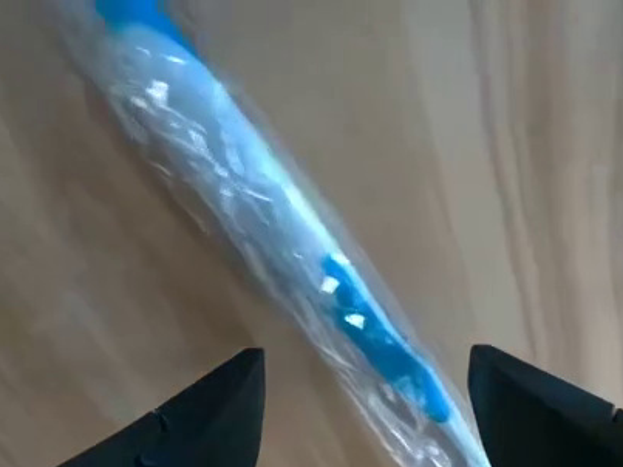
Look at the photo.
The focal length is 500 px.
Q: Give me the fingertip distance to the blue toothbrush at pixel (377,337). [meters] Use a full sentence.
A: Measured at the fingertips, my distance to the blue toothbrush at pixel (377,337) is 0.009 meters.
